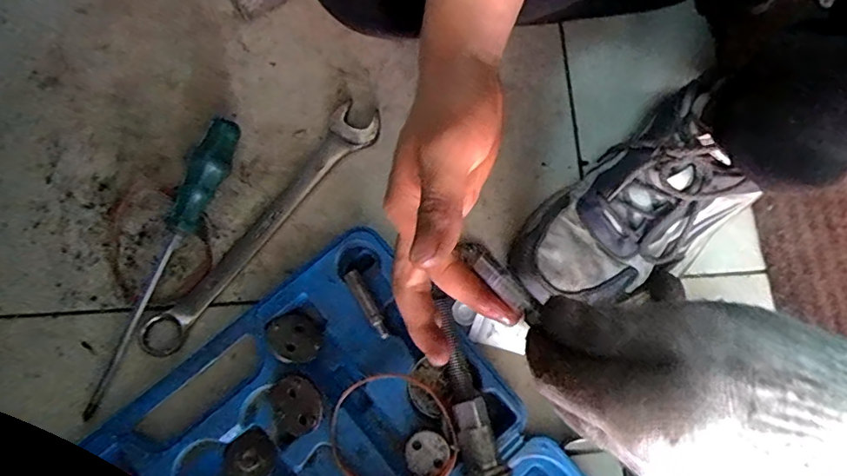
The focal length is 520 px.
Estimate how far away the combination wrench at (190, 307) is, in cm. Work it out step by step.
Edges: (376, 109), (146, 353)
Actual size across the line of sight ~ 27.1 cm
Apparent size = sqrt((376 - 146)**2 + (353 - 109)**2) = 335 px
Depth = focal length * actual size / apparent size = 520 * 27.1 / 335 = 42.1 cm
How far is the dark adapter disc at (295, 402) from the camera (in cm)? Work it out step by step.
Edges: (296, 374), (296, 438)
Actual size across the line of sight ~ 4.4 cm
Apparent size = 438 - 374 = 64 px
Depth = focal length * actual size / apparent size = 520 * 4.4 / 64 = 35.8 cm
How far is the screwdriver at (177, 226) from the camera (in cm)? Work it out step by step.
Edges: (231, 120), (83, 420)
Actual size across the line of sight ~ 25.8 cm
Apparent size = sqrt((231 - 83)**2 + (420 - 120)**2) = 335 px
Depth = focal length * actual size / apparent size = 520 * 25.8 / 335 = 40.0 cm
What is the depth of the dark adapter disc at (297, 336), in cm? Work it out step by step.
Edges: (265, 336), (323, 337)
Actual size across the line of sight ~ 4.2 cm
Apparent size = sqrt((323 - 265)**2 + (337 - 336)**2) = 58 px
Depth = focal length * actual size / apparent size = 520 * 4.2 / 58 = 37.7 cm
